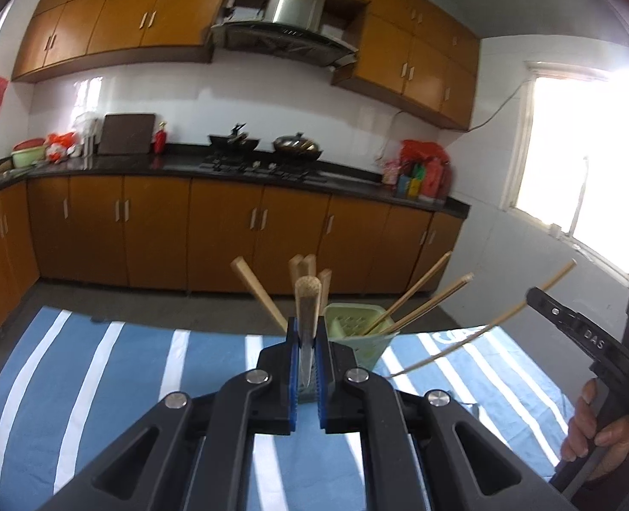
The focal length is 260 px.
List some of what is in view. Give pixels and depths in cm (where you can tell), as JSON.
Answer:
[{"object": "green perforated holder", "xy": [352, 329], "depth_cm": 37.0}, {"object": "blue striped tablecloth", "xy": [93, 367], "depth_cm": 27.4}, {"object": "wooden chopstick", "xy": [307, 298]}]

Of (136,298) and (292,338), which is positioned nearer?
(292,338)

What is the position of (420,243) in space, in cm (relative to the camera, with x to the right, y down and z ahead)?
(77.3, -9.3, 181.2)

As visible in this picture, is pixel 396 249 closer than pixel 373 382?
No

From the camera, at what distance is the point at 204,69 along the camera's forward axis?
136.3 cm

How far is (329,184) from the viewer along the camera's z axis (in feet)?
4.925

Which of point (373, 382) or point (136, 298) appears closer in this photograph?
point (373, 382)

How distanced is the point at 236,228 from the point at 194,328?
1.921ft

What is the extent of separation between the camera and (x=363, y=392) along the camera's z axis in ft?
0.228

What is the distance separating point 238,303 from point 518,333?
1.909 meters

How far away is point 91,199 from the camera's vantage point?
1013 mm

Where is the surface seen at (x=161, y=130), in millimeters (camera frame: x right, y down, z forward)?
(-1018, -849, 1398)

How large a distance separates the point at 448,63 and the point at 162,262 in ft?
8.075

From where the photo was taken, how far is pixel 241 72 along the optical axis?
1456 millimetres

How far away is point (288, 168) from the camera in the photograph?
1.554 m

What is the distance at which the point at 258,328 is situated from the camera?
4.606 ft

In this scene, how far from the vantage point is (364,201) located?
153.5cm

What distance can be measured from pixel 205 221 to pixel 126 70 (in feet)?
4.540
